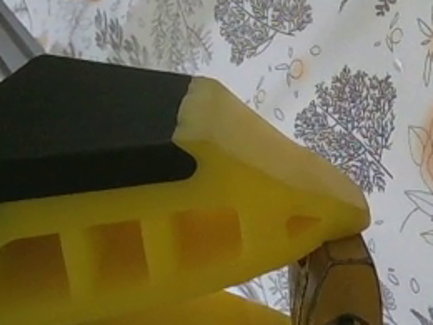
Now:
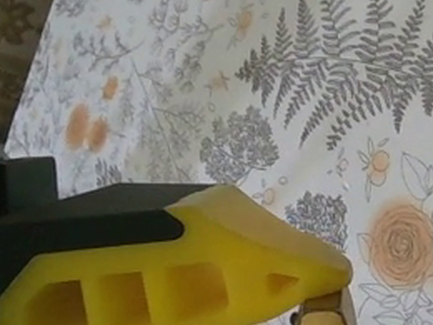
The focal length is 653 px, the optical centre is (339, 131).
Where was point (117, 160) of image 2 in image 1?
[118, 13]
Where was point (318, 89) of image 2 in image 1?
out of view
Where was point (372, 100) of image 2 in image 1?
out of view
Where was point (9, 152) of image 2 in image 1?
out of view
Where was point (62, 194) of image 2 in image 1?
[58, 48]
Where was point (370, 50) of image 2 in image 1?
out of view
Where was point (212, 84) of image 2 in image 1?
out of view
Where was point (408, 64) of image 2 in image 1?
out of view
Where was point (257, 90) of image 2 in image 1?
out of view
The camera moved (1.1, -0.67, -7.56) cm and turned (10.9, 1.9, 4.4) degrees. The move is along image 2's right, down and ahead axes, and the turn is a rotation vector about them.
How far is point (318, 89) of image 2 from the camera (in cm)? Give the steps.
Same point in image 1: out of view, so can't triangulate
Depth ≈ 36.2 cm
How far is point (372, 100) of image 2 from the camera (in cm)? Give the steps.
Same point in image 1: out of view, so can't triangulate
Depth ≈ 33.4 cm
